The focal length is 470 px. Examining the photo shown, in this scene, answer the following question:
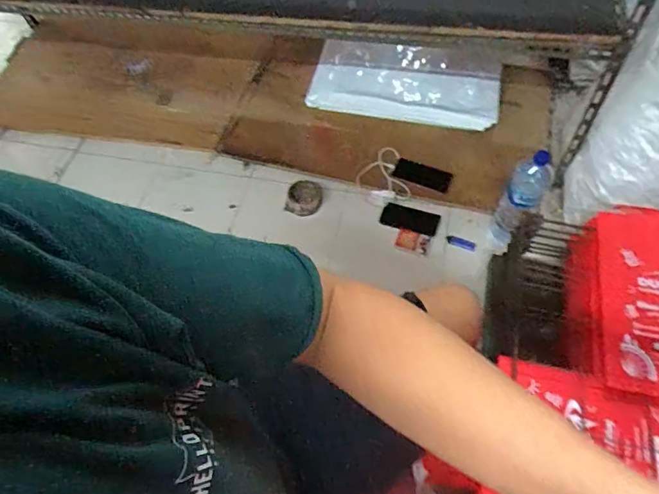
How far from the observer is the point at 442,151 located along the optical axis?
1.464 m

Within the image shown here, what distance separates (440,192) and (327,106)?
538 mm

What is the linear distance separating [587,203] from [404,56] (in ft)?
2.461

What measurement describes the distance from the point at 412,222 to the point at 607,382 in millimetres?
679

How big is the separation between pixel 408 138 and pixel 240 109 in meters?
0.641

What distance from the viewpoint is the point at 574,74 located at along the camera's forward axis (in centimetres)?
145.6

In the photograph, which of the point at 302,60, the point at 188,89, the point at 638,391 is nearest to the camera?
the point at 638,391

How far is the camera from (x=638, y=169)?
3.832ft

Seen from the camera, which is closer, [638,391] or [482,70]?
[638,391]

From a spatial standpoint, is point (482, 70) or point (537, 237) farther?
point (482, 70)

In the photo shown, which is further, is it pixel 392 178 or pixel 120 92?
pixel 120 92

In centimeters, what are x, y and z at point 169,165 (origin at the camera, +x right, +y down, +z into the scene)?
(-56.6, -28.7, 167.6)

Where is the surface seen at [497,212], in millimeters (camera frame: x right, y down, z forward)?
(471, -98, 1332)

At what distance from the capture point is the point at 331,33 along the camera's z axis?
1.177m

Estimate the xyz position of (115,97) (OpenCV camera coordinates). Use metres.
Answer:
(-0.855, -0.598, 1.900)

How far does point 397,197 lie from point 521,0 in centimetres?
60.2

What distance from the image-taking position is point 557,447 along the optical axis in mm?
269

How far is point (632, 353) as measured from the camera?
0.845 meters

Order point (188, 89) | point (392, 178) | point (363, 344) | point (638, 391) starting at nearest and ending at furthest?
point (363, 344), point (638, 391), point (392, 178), point (188, 89)

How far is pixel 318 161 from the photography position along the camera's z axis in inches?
62.92

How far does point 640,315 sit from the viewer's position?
876 mm

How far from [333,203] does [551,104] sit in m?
0.781

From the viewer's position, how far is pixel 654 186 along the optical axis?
3.840 feet
